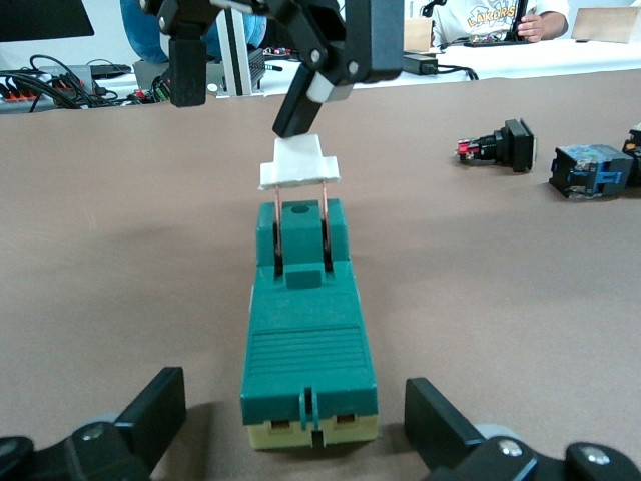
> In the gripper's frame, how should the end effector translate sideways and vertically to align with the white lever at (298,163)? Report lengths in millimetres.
In the gripper frame, pointing the fingers straight at the white lever at (298,163) calls for a shift of 2mm to the left and 100mm up.
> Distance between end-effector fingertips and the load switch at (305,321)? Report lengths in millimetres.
Measured from the fingertips, the load switch at (305,321) is 40mm away.
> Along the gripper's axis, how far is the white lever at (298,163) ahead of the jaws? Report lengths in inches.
Along the gripper's pointing direction, the white lever at (298,163) lies ahead of the fingertips by 1.7in.
